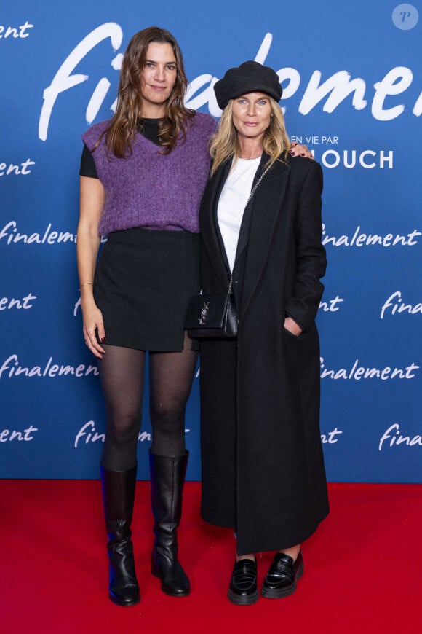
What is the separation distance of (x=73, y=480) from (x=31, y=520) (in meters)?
0.49

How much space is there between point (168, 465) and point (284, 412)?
403mm

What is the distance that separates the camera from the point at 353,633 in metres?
1.89

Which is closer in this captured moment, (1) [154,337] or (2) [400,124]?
(1) [154,337]

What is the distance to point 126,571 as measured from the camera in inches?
83.4

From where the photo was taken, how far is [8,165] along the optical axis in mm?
3062

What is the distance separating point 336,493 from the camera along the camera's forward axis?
10.00ft

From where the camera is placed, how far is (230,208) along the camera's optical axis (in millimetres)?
2070

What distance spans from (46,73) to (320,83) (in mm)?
1184

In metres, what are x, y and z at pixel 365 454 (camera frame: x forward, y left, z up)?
(3.15, -0.70, -0.62)

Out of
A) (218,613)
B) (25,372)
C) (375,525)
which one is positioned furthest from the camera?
(25,372)

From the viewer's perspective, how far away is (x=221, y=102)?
6.93 feet

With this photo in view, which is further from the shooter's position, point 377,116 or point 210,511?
point 377,116

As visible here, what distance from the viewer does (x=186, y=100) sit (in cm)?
299

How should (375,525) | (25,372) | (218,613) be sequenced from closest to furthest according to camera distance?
(218,613) < (375,525) < (25,372)

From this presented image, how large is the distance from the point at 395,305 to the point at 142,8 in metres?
1.67

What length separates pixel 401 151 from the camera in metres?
2.98

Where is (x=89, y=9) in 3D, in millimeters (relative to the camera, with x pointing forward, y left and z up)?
(2986, 522, 1316)

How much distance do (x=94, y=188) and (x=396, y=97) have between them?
1499 millimetres

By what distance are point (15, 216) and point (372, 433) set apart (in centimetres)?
186

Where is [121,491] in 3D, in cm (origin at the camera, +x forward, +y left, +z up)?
(215, 27, -54)

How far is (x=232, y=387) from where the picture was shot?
2117 millimetres
